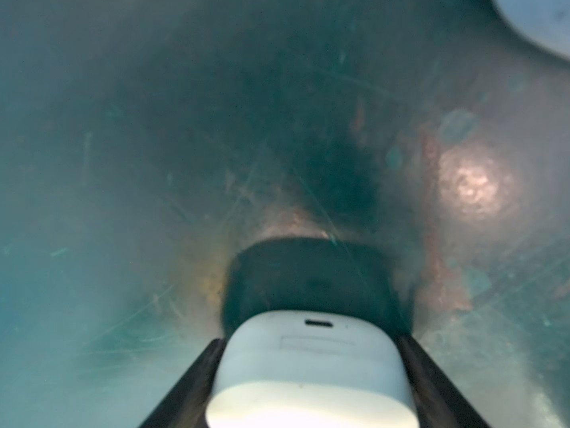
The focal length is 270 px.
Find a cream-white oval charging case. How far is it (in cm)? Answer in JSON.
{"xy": [312, 392], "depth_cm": 6.4}
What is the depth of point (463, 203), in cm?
6.9
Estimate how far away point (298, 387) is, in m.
0.064
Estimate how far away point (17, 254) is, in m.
0.085
